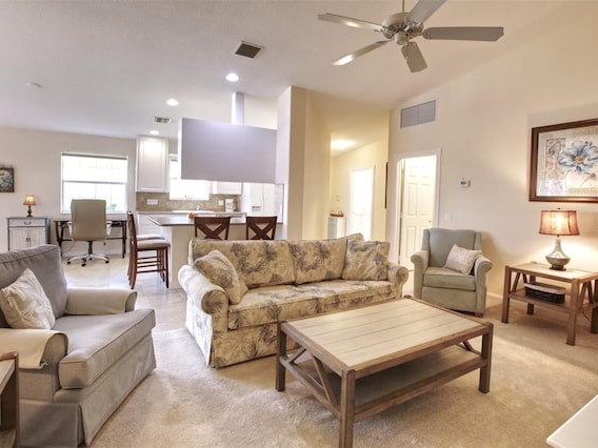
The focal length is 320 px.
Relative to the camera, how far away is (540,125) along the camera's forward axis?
3.66m

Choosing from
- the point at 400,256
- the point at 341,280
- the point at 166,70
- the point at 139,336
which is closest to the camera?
the point at 139,336

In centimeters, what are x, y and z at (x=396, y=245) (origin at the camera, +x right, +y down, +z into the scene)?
(163, 36, 543)

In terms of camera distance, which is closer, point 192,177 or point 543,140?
point 543,140

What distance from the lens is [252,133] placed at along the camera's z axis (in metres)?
4.89

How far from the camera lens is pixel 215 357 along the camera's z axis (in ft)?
7.51

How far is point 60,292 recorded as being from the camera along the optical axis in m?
2.08

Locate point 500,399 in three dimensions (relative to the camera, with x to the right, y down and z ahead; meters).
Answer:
(1.27, 1.10, 2.04)

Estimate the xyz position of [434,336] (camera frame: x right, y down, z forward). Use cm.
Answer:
(80, 66, 192)

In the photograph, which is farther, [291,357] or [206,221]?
[206,221]

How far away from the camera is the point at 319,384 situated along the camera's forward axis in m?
1.80

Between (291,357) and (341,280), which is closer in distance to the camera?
(291,357)

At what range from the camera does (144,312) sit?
216 cm

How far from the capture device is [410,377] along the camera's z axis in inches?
74.3

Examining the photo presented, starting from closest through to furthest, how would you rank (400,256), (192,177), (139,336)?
(139,336) < (192,177) < (400,256)

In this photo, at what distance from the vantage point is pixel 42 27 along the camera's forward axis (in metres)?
2.94

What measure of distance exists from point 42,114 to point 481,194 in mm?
6832

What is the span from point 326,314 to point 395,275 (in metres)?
1.23

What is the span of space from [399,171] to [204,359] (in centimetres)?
419

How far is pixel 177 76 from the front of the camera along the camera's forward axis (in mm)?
4006

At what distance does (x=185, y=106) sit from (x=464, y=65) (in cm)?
406

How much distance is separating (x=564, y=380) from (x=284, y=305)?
2.05 m

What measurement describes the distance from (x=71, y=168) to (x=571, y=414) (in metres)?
8.16
